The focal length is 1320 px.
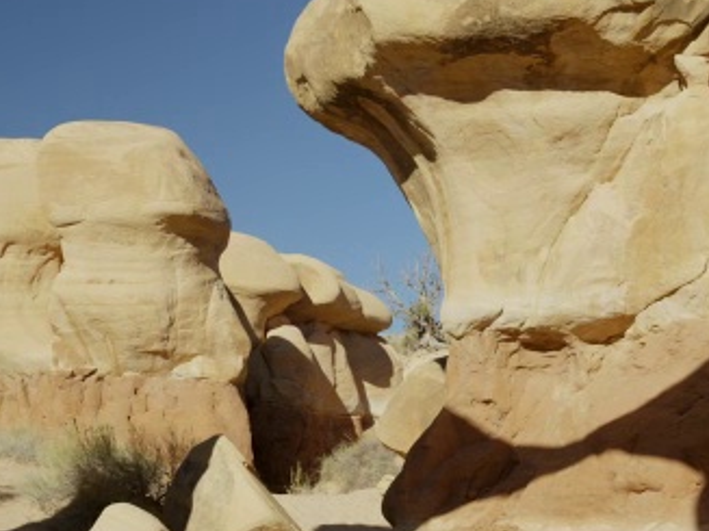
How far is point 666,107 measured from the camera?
9.58m

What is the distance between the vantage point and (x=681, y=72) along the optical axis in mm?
9545

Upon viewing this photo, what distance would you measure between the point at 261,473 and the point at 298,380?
1663 mm

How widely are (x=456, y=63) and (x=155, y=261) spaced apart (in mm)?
6885

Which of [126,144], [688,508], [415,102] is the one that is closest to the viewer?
[688,508]

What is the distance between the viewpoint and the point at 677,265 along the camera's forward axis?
9.22 m

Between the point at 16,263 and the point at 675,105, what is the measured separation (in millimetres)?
9700

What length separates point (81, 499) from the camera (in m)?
11.1

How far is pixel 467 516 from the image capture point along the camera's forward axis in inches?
376

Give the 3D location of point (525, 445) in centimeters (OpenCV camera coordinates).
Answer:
(126, 132, 966)

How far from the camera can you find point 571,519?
902 centimetres

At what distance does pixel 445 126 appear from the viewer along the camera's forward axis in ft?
33.1

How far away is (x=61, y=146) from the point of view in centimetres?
1569

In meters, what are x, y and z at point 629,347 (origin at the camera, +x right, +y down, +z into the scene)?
(1.97, 0.59, 9.41)

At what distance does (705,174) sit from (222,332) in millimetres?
8125

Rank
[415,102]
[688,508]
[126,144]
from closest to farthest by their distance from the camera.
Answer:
[688,508], [415,102], [126,144]

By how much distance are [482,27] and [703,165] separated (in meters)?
1.85

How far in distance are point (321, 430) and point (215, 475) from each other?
10.2 metres

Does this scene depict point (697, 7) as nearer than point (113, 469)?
Yes

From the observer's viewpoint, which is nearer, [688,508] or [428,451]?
[688,508]

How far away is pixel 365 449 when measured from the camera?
1777 centimetres

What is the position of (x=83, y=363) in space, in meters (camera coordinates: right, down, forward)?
(-3.25, 1.17, 15.84)

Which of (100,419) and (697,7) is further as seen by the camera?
(100,419)
